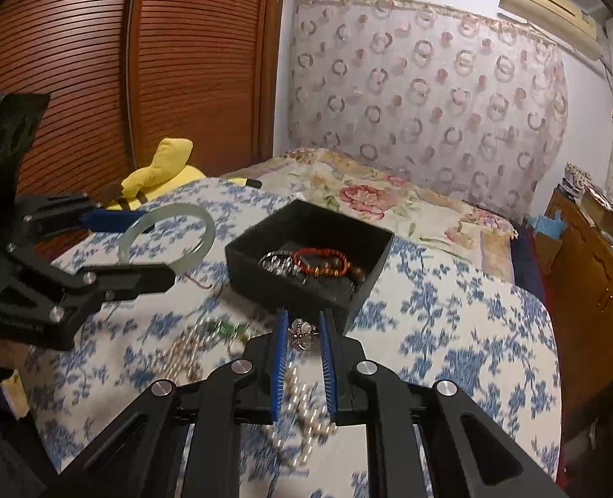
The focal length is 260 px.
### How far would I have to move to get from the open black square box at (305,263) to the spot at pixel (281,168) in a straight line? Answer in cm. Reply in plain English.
That's roughly 102.9 centimeters.

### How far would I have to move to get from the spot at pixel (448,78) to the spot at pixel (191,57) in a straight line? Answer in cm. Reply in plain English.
That's roughly 169.3 centimeters.

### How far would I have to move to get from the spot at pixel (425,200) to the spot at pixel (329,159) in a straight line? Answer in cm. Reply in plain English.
That's roughly 56.8 centimeters.

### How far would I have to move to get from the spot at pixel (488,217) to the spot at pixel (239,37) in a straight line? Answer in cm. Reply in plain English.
That's roughly 150.7 centimeters.

